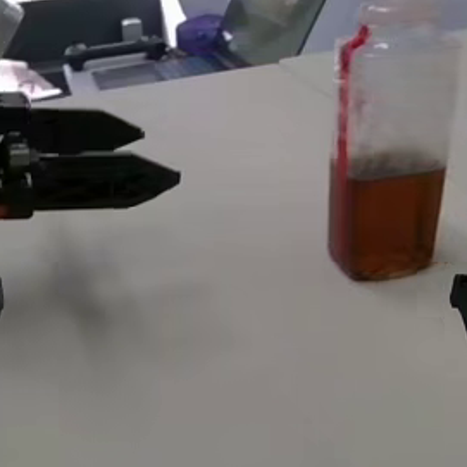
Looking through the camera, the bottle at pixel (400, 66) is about 33 centimetres away.
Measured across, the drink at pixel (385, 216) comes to 6 centimetres.
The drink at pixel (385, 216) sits 37 centimetres from the camera.
